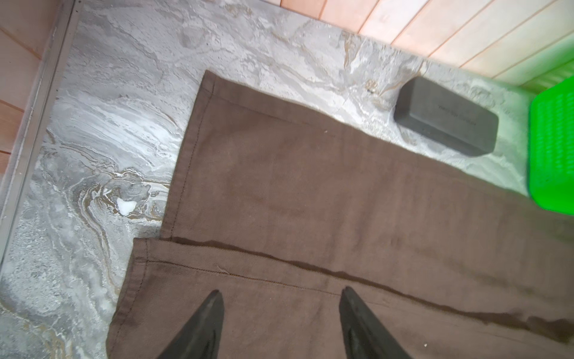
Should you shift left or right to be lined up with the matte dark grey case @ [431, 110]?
Right, no doubt.
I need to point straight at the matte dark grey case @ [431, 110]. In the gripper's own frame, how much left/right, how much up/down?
Shift 22.2 cm to the right and 4.8 cm up.
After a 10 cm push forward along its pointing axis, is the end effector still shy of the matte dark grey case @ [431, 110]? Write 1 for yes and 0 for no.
1
